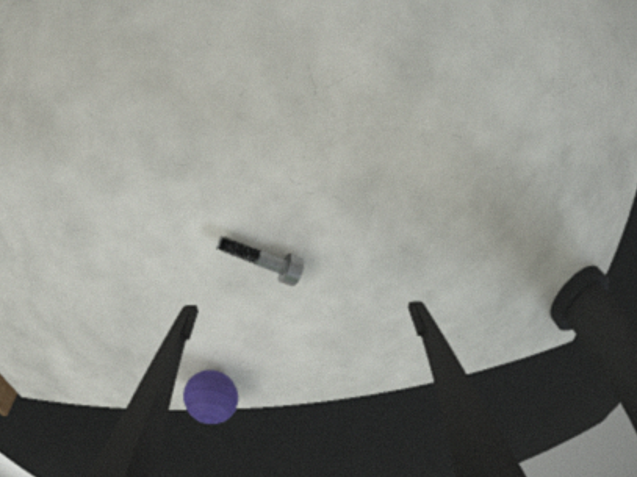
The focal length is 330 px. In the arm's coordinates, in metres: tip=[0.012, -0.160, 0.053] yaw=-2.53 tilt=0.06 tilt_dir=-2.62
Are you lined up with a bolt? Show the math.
Bolt: pixel (285, 268)
Where the gripper would land: (292, 204)
Error right in the picture ≈ -0.008 m
Error up in the picture ≈ -0.042 m
Picture right, in the arm's axes = (cos(yaw), sin(yaw)) = (cos(-2.53), sin(-2.53)) = (-0.819, -0.574)
Picture up, in the arm's axes = (-sin(yaw), cos(yaw)) = (0.574, -0.819)
Move = error right * picture right + error up * picture up = -0.008 * (-0.819, -0.574) + (-0.042) * (0.574, -0.819) = (-0.018, 0.039) m
Target = tip + move = (0.012, -0.160) + (-0.018, 0.039) = (-0.006, -0.121) m
Distance to move = sqrt((-0.018)^2 + 0.039^2) = 0.043 m
Lined up (within 0.02 m)? 0.043 >= 0.02, so no
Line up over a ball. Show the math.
Ball: pixel (210, 396)
Where the gripper would land: (292, 204)
Error right in the picture ≈ -0.084 m
Error up in the picture ≈ -0.168 m
Picture right, in the arm's axes = (cos(yaw), sin(yaw)) = (cos(-2.53), sin(-2.53)) = (-0.819, -0.574)
Picture up, in the arm's axes = (-sin(yaw), cos(yaw)) = (0.574, -0.819)
Move = error right * picture right + error up * picture up = -0.084 * (-0.819, -0.574) + (-0.168) * (0.574, -0.819) = (-0.028, 0.186) m
Target = tip + move = (0.012, -0.160) + (-0.028, 0.186) = (-0.016, 0.026) m
Distance to move = sqrt((-0.028)^2 + 0.186^2) = 0.188 m
Lined up before moving (within 0.02 m)? 0.188 >= 0.02, so no
